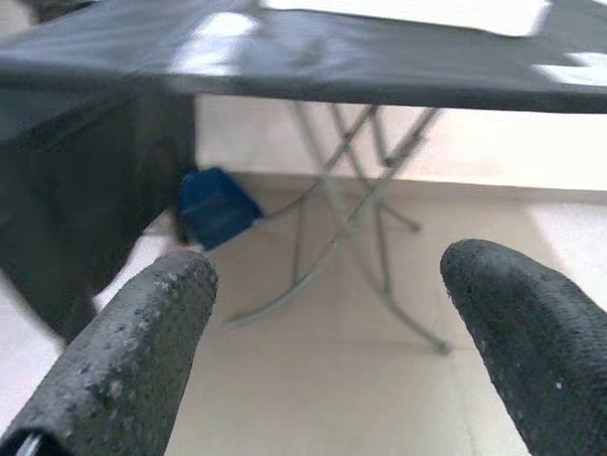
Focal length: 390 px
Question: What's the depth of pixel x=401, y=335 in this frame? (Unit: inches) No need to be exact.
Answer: 35 inches

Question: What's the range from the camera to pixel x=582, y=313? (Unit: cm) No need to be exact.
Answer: 7 centimetres

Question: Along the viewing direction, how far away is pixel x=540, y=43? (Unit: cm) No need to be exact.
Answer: 42 centimetres

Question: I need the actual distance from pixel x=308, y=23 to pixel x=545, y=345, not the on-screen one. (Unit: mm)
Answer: 476 millimetres

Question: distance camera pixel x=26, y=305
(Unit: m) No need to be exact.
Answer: 0.50 metres

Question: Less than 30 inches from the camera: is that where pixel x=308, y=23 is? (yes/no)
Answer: yes

